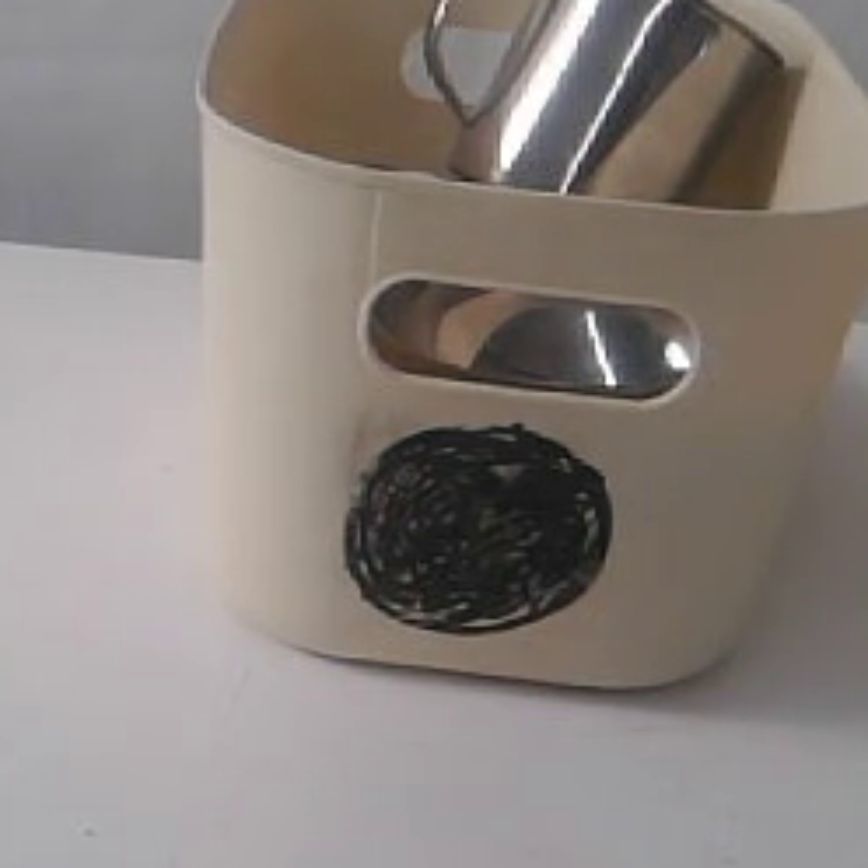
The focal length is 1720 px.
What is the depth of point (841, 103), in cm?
49.2
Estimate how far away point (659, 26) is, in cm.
51.5
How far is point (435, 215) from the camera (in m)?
0.386
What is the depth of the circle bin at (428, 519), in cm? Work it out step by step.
Actual span ~ 15.7 cm
Edges: (206, 283), (838, 355)
Span in the image = sqrt((838 - 206)**2 + (355 - 283)**2) = 636 px
Distance = focal length * actual span / span in the image = 1720 * 15.7 / 636 = 42.5 cm
